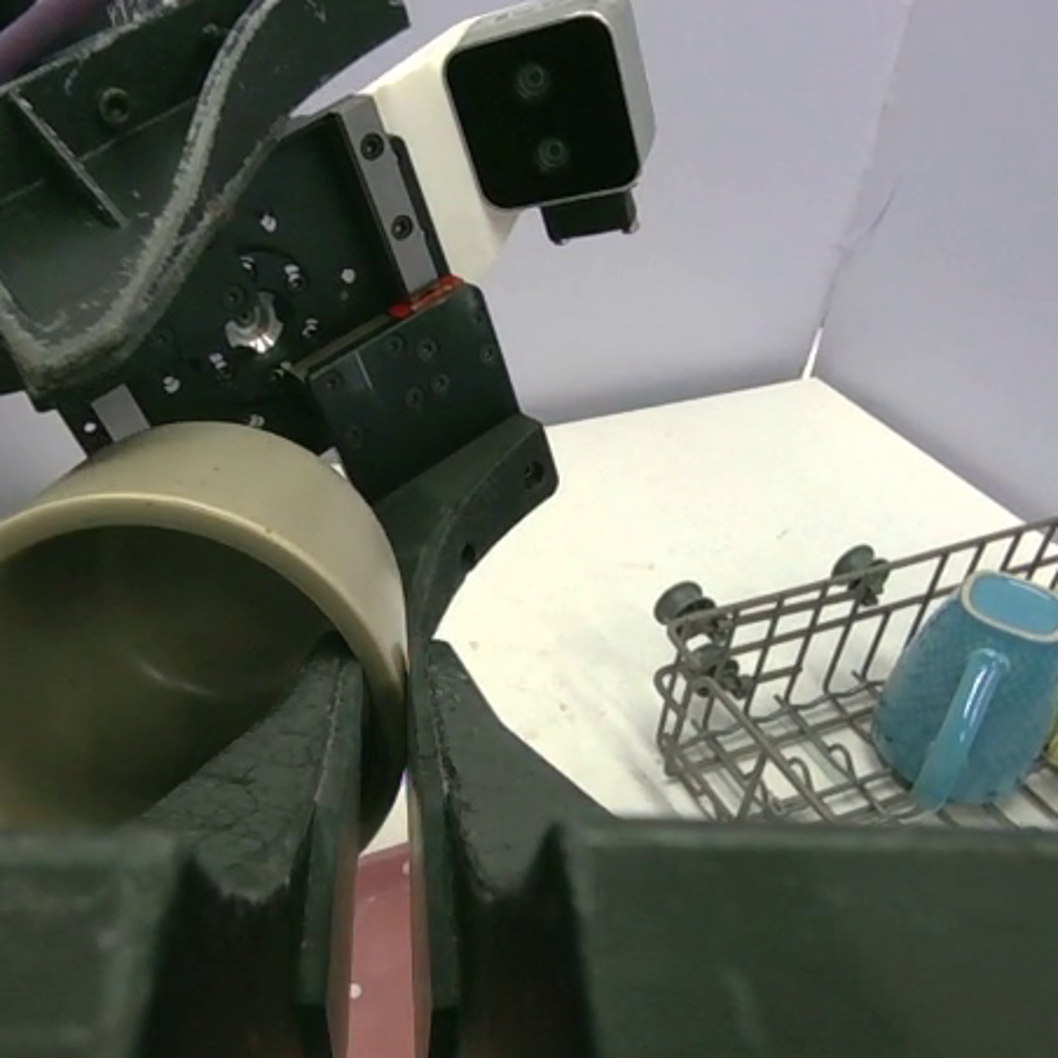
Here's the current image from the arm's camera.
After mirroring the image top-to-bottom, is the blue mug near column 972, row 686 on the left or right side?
right
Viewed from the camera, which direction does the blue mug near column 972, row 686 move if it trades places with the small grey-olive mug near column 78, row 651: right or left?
left
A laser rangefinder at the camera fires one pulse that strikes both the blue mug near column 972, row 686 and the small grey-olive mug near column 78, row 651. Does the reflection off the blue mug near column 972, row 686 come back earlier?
no
